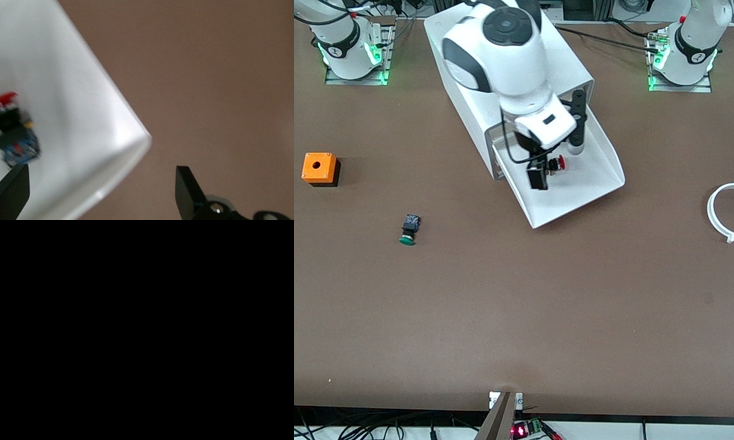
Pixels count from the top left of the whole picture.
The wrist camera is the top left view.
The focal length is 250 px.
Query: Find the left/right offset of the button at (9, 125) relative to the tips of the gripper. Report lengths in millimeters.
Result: Left by 117 millimeters.
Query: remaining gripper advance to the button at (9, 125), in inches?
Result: Around 5.0 inches.
